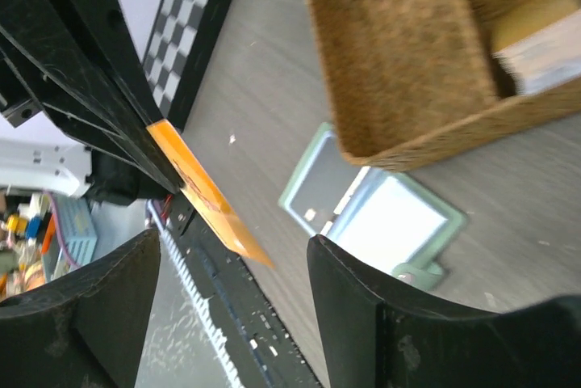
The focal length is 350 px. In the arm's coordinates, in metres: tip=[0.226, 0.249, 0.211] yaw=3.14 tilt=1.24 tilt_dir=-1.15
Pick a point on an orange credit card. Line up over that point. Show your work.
Orange credit card: at (204, 196)
Where the gripper would land: (424, 242)
Error right in the image ≈ -0.021 m
Error up in the image ≈ 0.019 m
Image right, in the arm's axes = (cos(yaw), sin(yaw)) = (cos(3.14), sin(3.14)) = (-1.000, 0.002)
Image up, in the arm's axes = (-sin(yaw), cos(yaw)) = (-0.002, -1.000)
Move = error right * image right + error up * image up = -0.021 * (-1.000, 0.002) + 0.019 * (-0.002, -1.000) = (0.021, -0.019) m
New position = tip + move = (0.226, 0.249) + (0.021, -0.019) = (0.247, 0.230) m
Length of the move = sqrt(0.021^2 + (-0.019)^2) = 0.028 m
Already lined up (within 0.02 m)? 0.028 >= 0.02, so no
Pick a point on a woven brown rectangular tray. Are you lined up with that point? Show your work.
Woven brown rectangular tray: at (420, 109)
Where the gripper would land: (424, 242)
Error right in the image ≈ 0.004 m
Error up in the image ≈ 0.108 m
Image right, in the arm's axes = (cos(yaw), sin(yaw)) = (cos(3.14), sin(3.14)) = (-1.000, 0.002)
Image up, in the arm's axes = (-sin(yaw), cos(yaw)) = (-0.002, -1.000)
Move = error right * image right + error up * image up = 0.004 * (-1.000, 0.002) + 0.108 * (-0.002, -1.000) = (-0.004, -0.108) m
New position = tip + move = (0.226, 0.249) + (-0.004, -0.108) = (0.222, 0.141) m
Length of the move = sqrt((-0.004)^2 + (-0.108)^2) = 0.108 m
Lined up (within 0.02 m)? 0.108 >= 0.02, so no
